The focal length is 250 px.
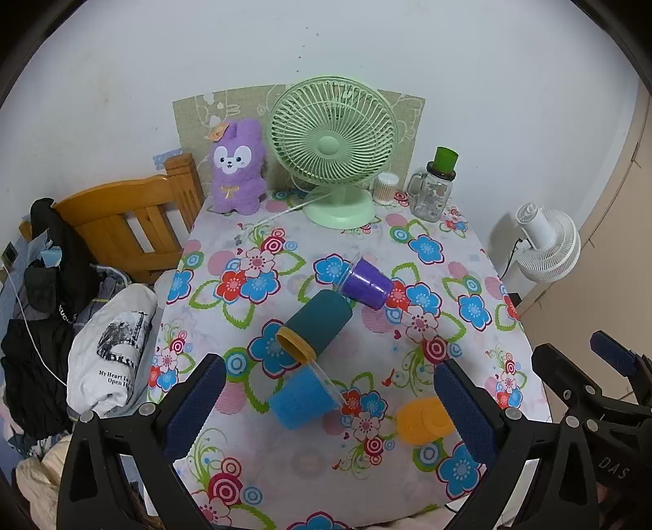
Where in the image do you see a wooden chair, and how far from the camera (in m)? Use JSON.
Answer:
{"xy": [126, 220], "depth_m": 0.598}

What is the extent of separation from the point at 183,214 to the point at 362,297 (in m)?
0.537

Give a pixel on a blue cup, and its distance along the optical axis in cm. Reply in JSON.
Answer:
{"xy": [302, 402], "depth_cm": 27.2}

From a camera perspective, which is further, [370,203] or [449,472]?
[370,203]

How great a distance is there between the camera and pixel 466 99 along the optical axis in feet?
1.429

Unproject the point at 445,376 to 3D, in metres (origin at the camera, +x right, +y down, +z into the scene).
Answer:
(0.052, 0.041, 0.096)

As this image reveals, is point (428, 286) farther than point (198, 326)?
Yes

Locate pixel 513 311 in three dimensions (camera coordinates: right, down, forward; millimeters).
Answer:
(404, 60, 436)

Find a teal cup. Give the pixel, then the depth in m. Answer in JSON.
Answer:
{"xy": [316, 322], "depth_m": 0.346}

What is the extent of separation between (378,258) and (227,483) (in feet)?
1.571

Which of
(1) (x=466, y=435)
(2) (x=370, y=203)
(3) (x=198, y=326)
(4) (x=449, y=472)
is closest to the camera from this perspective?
(1) (x=466, y=435)

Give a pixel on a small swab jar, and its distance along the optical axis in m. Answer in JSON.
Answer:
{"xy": [385, 188], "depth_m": 0.579}

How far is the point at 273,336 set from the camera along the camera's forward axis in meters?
0.384

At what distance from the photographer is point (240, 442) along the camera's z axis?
0.281m

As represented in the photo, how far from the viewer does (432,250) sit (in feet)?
1.721

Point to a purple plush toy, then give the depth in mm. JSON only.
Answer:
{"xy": [236, 167], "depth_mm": 479}

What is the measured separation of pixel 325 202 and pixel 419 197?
0.750 feet

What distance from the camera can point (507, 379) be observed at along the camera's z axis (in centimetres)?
34.4

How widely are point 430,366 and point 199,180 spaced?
2.230 ft

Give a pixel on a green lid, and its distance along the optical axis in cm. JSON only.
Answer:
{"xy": [446, 160], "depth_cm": 46.4}

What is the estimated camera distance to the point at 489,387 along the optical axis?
337mm

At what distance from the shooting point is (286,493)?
241mm

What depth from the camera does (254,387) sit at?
0.333 meters
